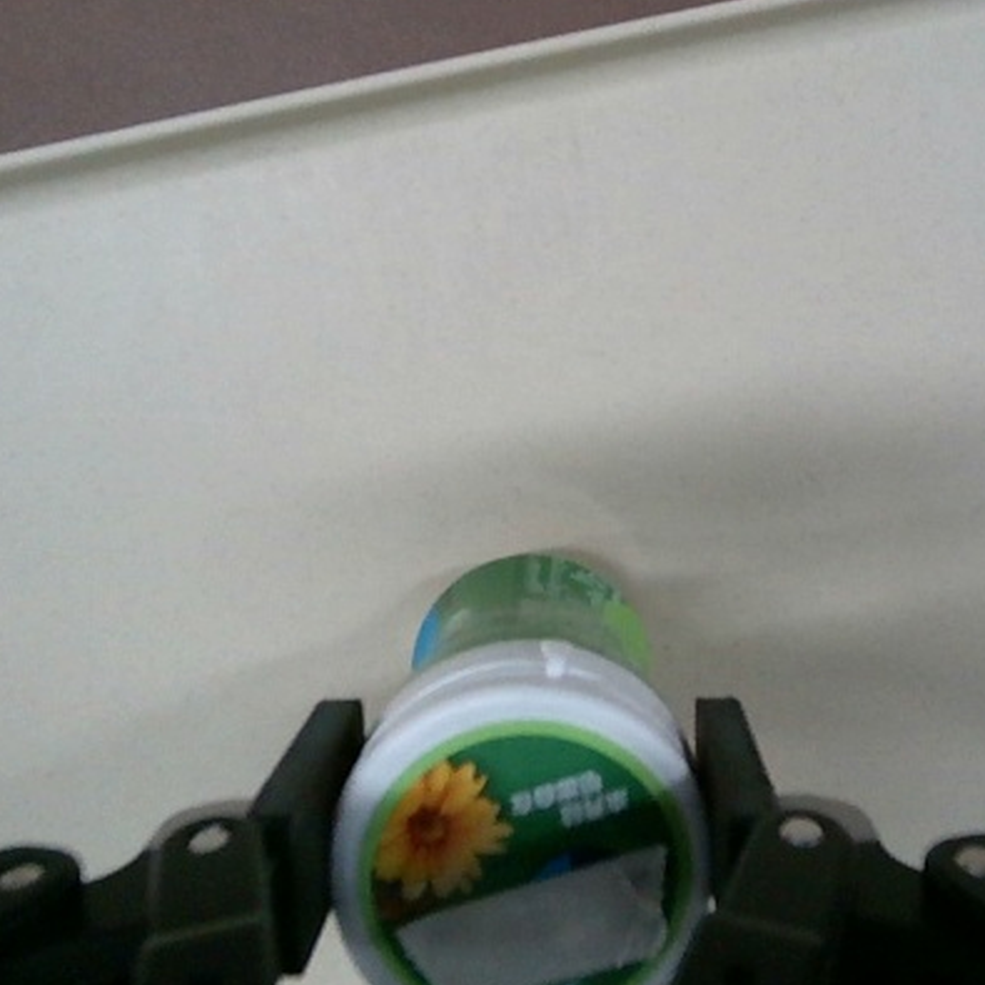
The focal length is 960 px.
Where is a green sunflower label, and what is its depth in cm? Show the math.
Location: (527, 851)
Edges: (362, 861), (689, 861)
Size in the image = 689 - 362 = 327 px
True size: about 4.6 cm
Distance = focal length * true size / size in the image = 960 * 4.6 / 327 = 13.5 cm
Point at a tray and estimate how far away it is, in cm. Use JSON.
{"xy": [839, 307], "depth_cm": 22.4}
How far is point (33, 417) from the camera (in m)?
0.218
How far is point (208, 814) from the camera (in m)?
0.109
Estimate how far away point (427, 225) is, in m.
0.219
